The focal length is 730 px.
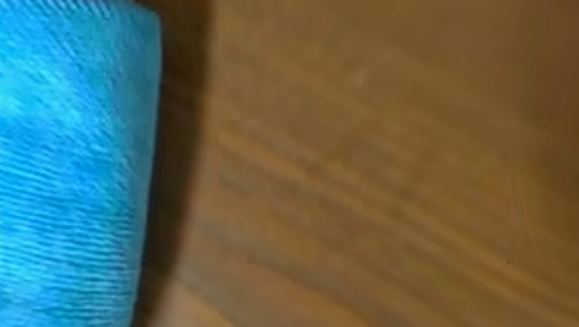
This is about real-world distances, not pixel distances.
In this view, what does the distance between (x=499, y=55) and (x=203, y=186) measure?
3.81 inches

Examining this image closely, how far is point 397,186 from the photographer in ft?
0.75

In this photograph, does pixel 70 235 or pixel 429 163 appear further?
pixel 429 163

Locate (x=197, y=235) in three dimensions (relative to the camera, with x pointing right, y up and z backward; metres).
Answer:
(-0.029, -0.023, -0.227)

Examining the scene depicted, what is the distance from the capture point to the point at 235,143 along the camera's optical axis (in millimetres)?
227

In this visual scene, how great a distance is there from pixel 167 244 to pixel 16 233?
4.7 cm

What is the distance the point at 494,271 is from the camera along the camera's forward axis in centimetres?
22.8

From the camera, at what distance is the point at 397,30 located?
0.23 m

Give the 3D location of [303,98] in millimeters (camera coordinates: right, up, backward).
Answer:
(4, 19, -228)

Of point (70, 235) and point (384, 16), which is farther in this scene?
point (384, 16)

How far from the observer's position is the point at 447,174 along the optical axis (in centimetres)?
22.9

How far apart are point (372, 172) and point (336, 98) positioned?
2.5 cm

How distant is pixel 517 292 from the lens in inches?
8.99

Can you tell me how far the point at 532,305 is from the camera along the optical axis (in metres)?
0.23

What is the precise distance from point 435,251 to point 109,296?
100 millimetres

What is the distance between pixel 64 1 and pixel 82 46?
0.040 feet

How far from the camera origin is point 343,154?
8.98 inches

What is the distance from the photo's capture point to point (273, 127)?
0.23m

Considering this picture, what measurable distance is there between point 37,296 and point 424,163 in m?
0.12

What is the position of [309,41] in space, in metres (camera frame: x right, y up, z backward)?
(0.006, 0.036, -0.228)
